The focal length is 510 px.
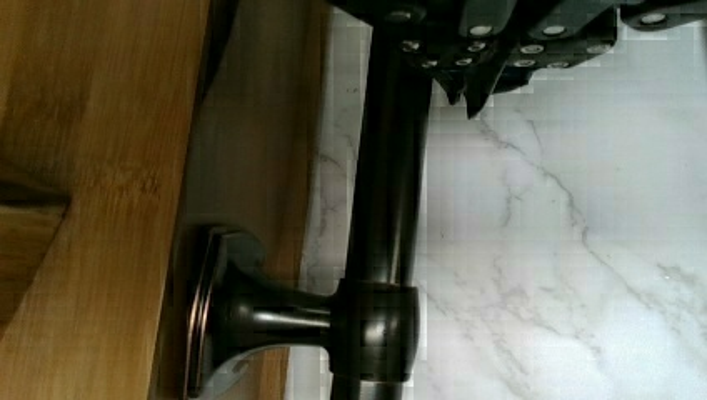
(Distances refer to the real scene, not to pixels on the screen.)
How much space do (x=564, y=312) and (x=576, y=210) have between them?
4.5 centimetres

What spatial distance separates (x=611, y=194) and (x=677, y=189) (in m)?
0.028

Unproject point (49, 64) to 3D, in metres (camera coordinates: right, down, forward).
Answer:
(-0.061, -0.025, 0.100)

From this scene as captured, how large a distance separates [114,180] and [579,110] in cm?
20.6

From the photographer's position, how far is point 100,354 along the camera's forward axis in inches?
4.02

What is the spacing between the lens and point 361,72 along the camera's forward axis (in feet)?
0.766

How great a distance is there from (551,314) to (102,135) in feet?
0.634

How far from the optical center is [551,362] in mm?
223

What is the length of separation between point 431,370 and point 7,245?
0.584 ft

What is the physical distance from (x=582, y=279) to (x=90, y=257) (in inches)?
7.75

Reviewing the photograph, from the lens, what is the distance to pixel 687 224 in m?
0.225

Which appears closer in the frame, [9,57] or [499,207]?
[9,57]

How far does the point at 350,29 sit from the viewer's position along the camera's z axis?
0.237m

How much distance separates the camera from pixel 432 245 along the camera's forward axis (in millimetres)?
235

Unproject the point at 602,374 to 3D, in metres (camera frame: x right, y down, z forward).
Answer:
(0.103, 0.077, 0.220)

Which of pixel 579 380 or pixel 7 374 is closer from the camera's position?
pixel 7 374

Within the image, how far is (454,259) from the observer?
233 mm

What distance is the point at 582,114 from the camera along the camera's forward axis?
23.8 centimetres

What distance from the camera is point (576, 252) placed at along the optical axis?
229 mm

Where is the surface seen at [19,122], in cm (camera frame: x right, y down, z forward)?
(-6.6, -1.4, 9.9)
